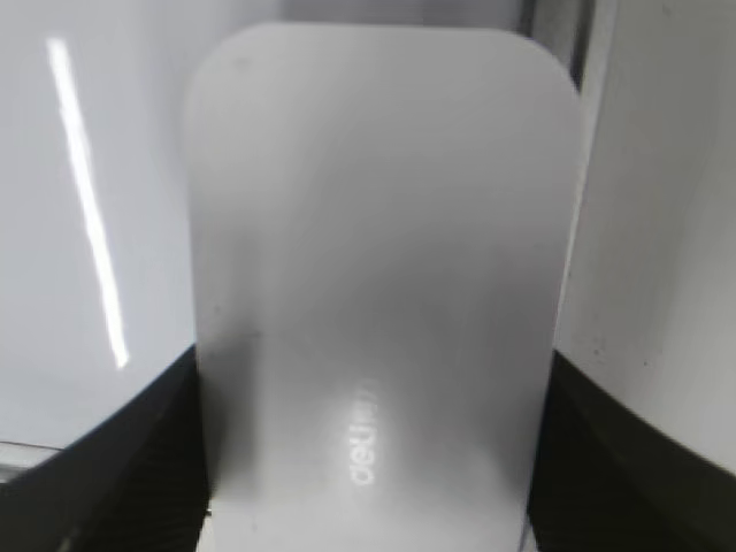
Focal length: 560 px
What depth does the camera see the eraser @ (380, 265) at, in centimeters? 8.9
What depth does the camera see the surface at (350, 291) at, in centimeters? 9.1
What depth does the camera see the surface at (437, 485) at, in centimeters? 10.0
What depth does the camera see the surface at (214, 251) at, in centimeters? 9.1
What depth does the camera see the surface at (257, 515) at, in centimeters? 10.4
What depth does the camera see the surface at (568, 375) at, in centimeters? 9.9
